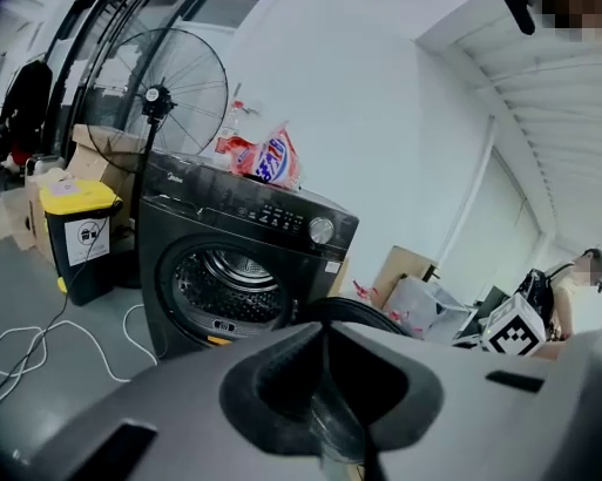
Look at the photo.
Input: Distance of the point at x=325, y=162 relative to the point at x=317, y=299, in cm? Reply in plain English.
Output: Measured point to point, the point at x=317, y=299 and the point at x=325, y=162 are 89 centimetres apart.
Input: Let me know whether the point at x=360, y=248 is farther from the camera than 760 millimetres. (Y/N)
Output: Y
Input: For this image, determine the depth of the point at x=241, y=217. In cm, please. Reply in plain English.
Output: The point at x=241, y=217 sits 42 centimetres from the camera.
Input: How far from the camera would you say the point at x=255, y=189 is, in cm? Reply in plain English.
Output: The z-distance from the camera to the point at x=255, y=189 is 41 centimetres.
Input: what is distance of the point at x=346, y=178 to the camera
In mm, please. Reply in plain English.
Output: Measured from the camera, the point at x=346, y=178 is 1136 millimetres away.
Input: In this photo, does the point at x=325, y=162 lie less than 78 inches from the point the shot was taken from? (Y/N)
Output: Y
